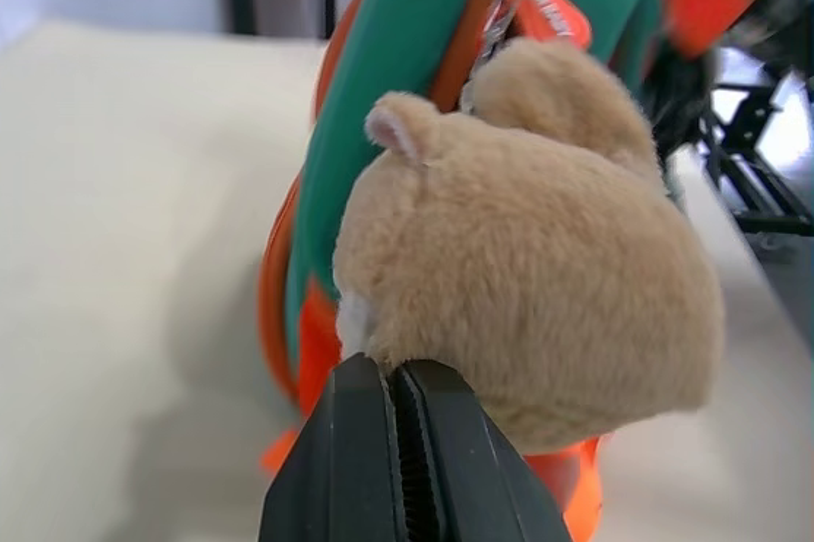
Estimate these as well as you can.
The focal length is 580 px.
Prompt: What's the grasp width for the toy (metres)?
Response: 0.065

